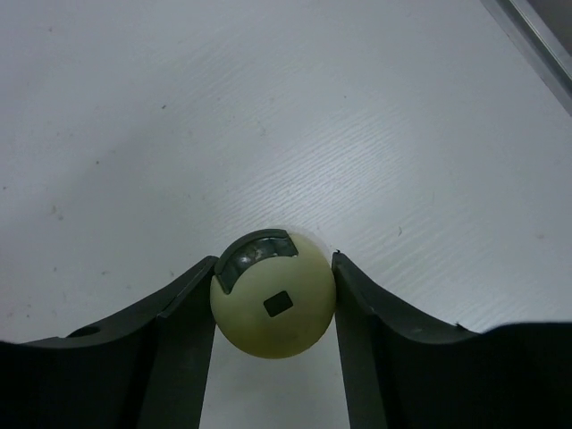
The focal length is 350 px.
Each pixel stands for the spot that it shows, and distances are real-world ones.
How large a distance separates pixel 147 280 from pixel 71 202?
0.255 feet

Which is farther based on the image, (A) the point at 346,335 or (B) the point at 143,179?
(B) the point at 143,179

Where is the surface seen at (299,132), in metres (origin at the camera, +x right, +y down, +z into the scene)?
(0.008, -0.059, 0.243)

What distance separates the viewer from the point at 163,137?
0.25m

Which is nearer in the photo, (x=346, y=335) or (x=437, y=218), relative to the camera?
(x=346, y=335)

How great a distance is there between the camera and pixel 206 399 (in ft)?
0.75

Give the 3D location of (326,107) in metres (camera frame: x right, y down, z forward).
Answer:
(0.027, -0.077, 0.245)

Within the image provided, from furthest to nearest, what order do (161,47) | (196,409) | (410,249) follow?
(161,47), (410,249), (196,409)

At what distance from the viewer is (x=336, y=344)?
22.8cm

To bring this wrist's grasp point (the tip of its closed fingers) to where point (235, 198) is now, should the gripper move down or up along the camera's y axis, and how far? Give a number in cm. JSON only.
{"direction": "up", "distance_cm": 3.2}

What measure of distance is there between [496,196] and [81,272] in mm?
286

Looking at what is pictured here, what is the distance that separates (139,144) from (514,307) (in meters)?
0.28

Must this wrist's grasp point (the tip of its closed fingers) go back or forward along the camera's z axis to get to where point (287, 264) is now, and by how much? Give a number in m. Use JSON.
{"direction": "back", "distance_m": 0.030}

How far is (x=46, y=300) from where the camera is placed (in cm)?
23.8

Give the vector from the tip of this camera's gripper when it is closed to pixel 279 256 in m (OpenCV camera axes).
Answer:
(0.002, -0.006, -0.029)

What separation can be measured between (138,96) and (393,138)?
7.22 inches

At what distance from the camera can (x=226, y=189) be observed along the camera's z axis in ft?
0.79

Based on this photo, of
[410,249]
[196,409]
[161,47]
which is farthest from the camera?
[161,47]

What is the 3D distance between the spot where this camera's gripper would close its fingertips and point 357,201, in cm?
10.6

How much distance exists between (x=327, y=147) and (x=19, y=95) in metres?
0.23

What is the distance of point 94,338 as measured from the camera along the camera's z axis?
66 mm

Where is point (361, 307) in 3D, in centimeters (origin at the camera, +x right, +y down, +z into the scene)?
(1.8, 2.2, 8.8)

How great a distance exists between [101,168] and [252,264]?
7.14 inches

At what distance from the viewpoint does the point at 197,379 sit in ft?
0.35

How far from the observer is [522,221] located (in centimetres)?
23.1

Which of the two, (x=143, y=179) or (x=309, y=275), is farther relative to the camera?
(x=143, y=179)

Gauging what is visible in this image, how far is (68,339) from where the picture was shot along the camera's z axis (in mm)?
66
